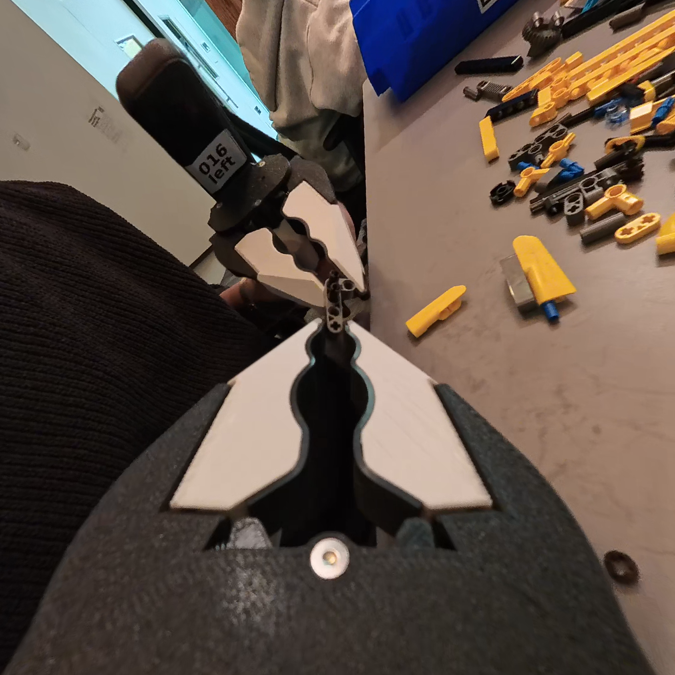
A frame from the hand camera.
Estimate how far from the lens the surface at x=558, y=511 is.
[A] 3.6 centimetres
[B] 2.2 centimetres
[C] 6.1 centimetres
[C] 6.1 centimetres
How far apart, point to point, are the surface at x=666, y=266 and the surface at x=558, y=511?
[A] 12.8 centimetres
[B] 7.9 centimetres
[A] 12.8 centimetres
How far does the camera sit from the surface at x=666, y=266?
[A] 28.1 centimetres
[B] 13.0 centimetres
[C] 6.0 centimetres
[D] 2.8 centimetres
[B] 13.0 centimetres
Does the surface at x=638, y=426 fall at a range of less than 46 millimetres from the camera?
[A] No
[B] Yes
[A] No
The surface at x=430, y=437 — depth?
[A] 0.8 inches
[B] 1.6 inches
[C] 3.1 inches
[C] 3.1 inches
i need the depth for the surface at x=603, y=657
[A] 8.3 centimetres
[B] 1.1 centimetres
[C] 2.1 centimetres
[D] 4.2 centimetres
[D] 4.2 centimetres
